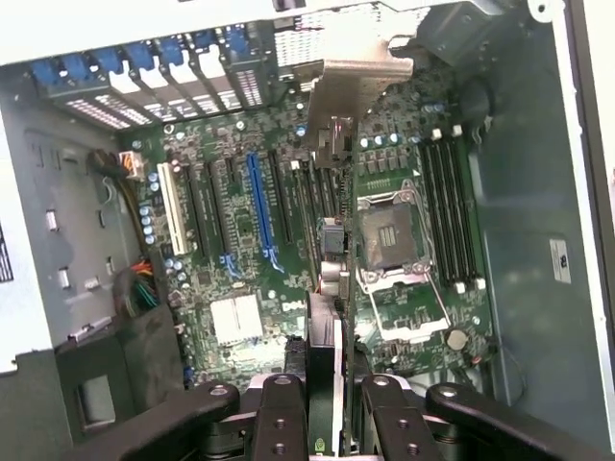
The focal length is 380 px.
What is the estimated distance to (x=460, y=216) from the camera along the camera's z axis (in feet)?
1.211

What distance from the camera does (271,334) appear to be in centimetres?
37.0

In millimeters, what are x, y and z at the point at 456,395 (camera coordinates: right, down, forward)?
(39, 42, 98)

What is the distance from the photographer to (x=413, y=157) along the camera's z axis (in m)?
0.367

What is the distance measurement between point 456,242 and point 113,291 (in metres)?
0.310

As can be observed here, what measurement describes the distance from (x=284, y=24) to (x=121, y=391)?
0.255 m

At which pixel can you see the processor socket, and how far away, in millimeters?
[394, 235], 368 millimeters

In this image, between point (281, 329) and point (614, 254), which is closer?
point (614, 254)

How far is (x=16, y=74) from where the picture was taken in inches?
9.17

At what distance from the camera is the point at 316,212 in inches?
14.34

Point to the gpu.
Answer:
[330, 259]

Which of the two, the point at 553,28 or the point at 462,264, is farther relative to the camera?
the point at 462,264

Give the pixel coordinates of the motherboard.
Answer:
(231, 317)

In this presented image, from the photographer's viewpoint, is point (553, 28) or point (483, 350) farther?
point (483, 350)

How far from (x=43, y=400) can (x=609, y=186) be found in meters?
0.360

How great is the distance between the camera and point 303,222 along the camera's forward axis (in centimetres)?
36.4

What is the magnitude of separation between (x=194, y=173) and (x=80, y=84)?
128mm

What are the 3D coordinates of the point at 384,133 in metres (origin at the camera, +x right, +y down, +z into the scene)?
(0.075, -0.098, 0.365)

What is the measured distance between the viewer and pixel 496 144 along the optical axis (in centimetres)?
32.0

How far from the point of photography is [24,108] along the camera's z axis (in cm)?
23.6
